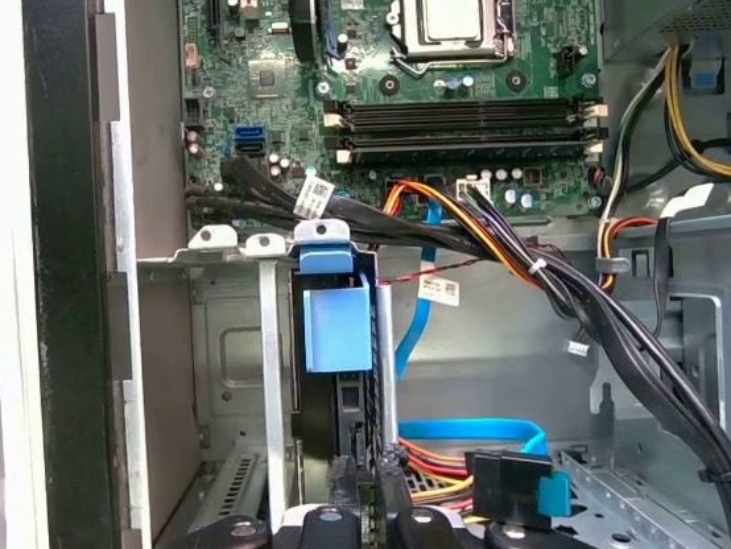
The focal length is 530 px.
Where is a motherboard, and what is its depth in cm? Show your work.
Location: (359, 70)
Opposite edges: (184, 84), (598, 84)
Size in pixels = 598 − 184 = 414 px
Real size ≈ 24.2 cm
Depth = focal length × real size ÷ size in pixels = 530 × 24.2 ÷ 414 = 31.0 cm
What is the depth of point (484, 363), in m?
0.33
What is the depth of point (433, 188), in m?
0.27
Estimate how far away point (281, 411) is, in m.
0.17
